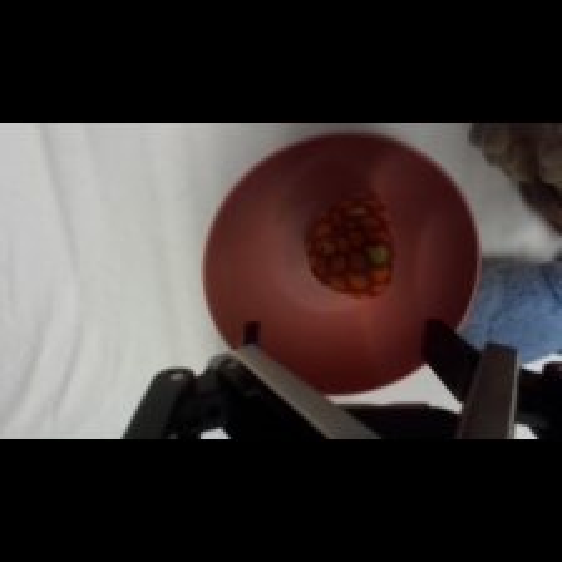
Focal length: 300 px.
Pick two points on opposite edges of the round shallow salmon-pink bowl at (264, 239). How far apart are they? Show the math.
True size ≈ 16.6 cm
Opposite edges: (227, 198), (459, 318)
Apparent size = √((459 − 227)² + (318 − 198)²) = 261 px
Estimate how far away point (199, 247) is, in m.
0.244
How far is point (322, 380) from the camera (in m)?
0.225
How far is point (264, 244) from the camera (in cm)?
23.4
